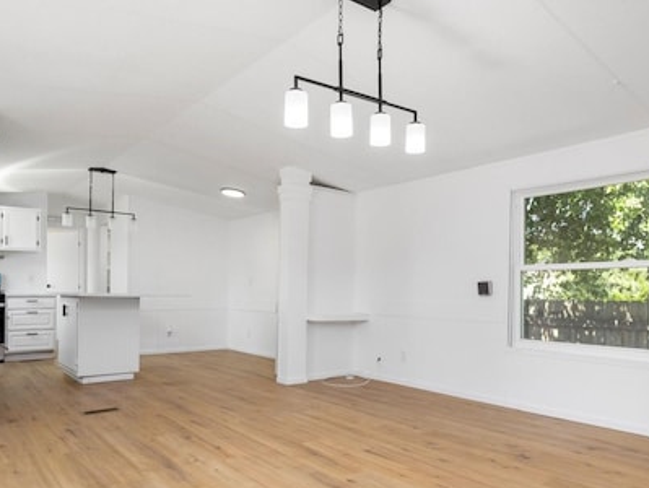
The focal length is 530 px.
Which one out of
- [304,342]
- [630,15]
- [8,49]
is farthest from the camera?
[304,342]

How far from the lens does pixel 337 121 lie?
2.79 m

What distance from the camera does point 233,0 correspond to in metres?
3.07

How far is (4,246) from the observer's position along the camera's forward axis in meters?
7.68

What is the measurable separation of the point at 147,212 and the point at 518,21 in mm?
7167

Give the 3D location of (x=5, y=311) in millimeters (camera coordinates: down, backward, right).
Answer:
(978, -7551, -4525)

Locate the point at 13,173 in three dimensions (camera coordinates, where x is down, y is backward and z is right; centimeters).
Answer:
(-91, -715, -409)

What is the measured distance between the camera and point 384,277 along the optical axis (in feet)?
20.5

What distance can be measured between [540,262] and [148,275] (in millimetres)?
6382

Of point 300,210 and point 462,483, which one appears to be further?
point 300,210

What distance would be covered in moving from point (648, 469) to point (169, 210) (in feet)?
25.8

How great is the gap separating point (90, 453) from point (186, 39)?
2768mm

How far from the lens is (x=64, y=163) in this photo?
6.81 metres

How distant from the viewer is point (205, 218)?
31.4 feet

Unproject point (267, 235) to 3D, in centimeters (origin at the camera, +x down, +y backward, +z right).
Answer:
(-13, -880, -94)

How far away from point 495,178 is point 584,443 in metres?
2.52

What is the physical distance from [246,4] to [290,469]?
2.73 meters

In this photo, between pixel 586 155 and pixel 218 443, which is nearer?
pixel 218 443

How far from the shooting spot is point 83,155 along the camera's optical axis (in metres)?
6.44

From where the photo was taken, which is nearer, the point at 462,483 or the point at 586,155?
the point at 462,483

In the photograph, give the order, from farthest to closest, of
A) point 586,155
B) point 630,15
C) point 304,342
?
point 304,342, point 586,155, point 630,15

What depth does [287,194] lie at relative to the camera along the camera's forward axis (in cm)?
615

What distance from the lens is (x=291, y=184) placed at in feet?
20.2
